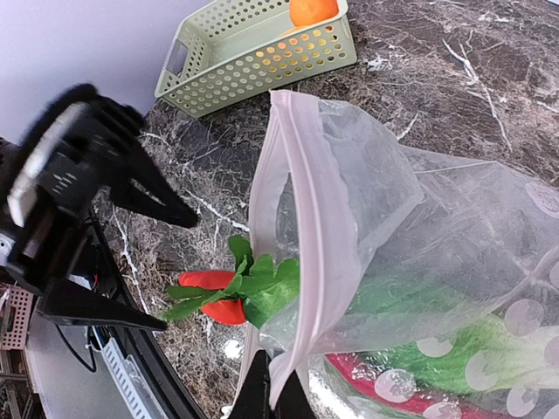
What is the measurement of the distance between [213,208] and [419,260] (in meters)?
0.251

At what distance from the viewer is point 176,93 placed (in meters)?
0.391

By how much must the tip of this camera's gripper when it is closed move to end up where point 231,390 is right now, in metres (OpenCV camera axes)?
(-0.044, 0.143, 0.189)

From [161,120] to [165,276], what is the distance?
30.1cm

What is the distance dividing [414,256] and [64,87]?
642mm

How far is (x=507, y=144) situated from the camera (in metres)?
0.222

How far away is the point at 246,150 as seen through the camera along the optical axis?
0.381 metres

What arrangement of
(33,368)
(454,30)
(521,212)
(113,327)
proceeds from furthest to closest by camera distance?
(33,368) > (113,327) > (454,30) > (521,212)

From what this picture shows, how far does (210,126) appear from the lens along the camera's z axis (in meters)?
0.437

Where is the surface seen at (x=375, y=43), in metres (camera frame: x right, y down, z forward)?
(0.136, -0.219, 0.336)

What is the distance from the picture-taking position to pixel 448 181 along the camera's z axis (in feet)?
0.802

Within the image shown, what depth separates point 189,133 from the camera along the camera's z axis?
1.498 feet

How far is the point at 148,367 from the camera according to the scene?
35.1cm

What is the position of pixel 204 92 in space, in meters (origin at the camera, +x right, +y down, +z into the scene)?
(-0.094, -0.166, 0.392)

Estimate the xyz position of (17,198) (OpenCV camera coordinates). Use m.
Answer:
(-0.137, -0.006, 0.122)

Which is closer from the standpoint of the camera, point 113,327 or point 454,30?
point 454,30

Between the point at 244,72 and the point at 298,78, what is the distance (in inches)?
2.81

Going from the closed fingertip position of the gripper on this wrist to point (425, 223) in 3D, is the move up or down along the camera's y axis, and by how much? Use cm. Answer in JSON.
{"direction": "up", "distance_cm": 4.1}

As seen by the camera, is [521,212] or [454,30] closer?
[521,212]

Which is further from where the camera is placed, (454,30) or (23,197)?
(454,30)

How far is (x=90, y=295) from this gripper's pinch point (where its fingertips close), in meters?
0.104

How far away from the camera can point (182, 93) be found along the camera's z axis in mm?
391

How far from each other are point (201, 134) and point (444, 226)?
357mm

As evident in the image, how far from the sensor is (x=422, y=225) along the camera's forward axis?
0.798ft

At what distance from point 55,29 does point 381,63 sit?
56.6 centimetres

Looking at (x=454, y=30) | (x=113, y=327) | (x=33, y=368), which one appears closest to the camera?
(x=454, y=30)

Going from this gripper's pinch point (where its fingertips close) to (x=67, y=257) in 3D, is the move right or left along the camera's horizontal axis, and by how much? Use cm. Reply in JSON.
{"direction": "left", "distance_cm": 12.7}
